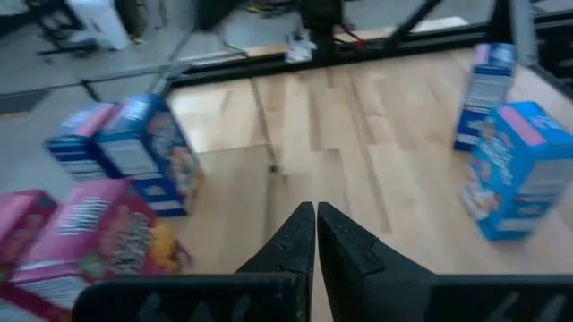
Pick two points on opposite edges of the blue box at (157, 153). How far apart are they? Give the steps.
Actual size ~ 12.4 cm
Endpoints: (121, 111), (195, 198)
Size in pixels = sqrt((195 - 121)**2 + (198 - 111)**2) = 114 px
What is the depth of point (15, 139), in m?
2.443
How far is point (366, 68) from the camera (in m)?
0.621
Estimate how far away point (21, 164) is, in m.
2.154
